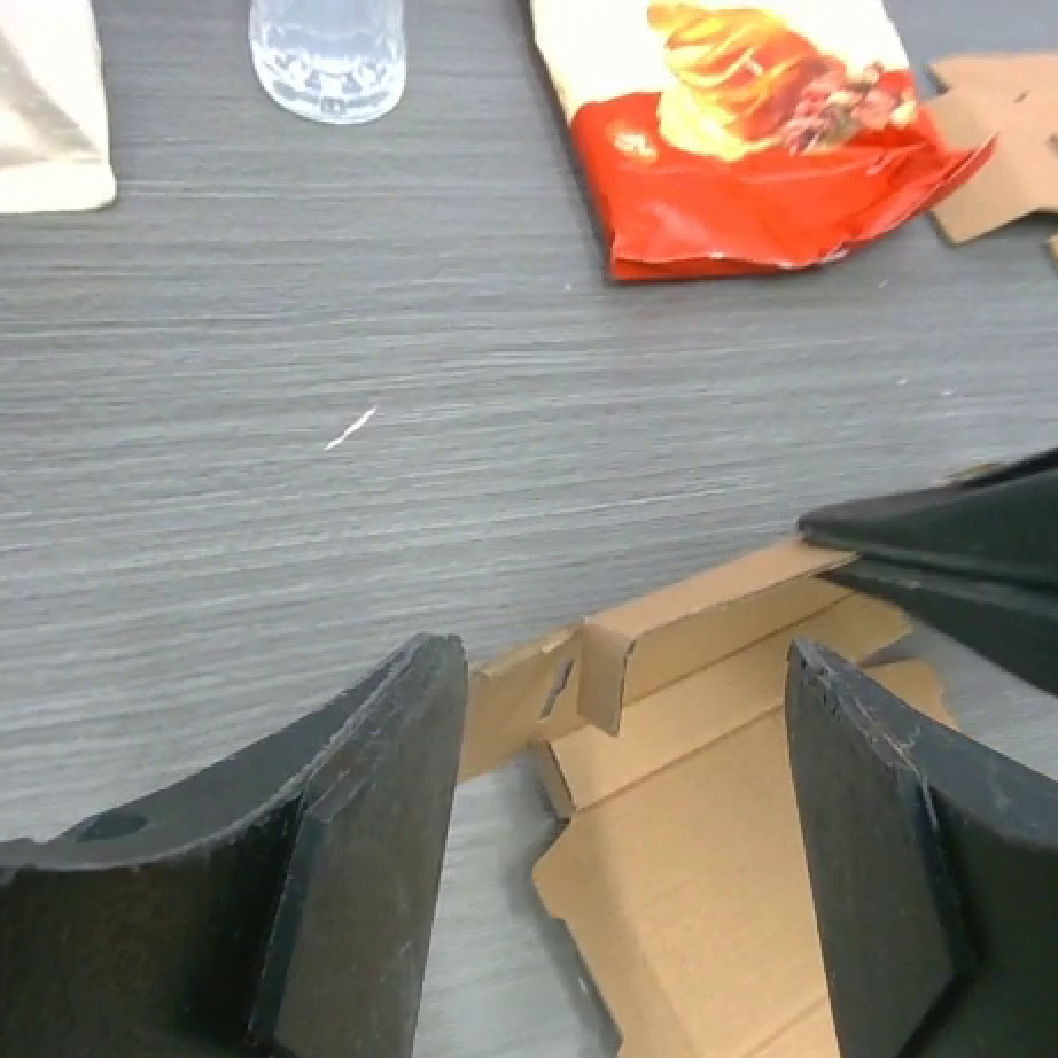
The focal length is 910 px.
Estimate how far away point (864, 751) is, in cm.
10.1
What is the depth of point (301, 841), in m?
0.08
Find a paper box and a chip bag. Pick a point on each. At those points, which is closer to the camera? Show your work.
Paper box: pixel (646, 710), depth ~ 30.0 cm
Chip bag: pixel (751, 138), depth ~ 42.4 cm
Comparison: 30.0 < 42.4
Closer to the camera: paper box
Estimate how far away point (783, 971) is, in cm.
27.2
